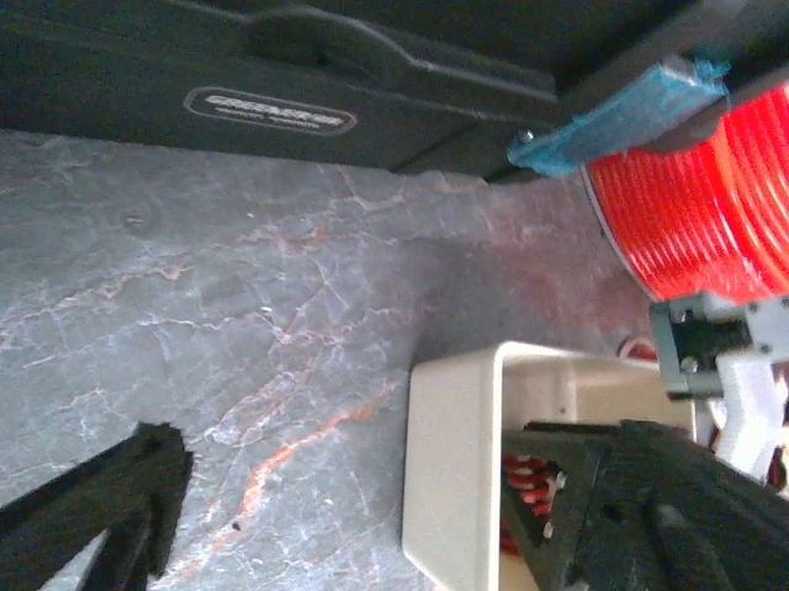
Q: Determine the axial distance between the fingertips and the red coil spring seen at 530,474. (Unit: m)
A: 0.097 m
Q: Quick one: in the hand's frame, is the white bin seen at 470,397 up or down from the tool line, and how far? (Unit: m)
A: down by 0.047 m
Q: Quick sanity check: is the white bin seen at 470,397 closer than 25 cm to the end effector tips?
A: yes
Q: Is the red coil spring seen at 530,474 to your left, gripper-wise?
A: no
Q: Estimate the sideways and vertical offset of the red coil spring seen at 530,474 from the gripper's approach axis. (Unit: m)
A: right by 0.059 m; down by 0.099 m
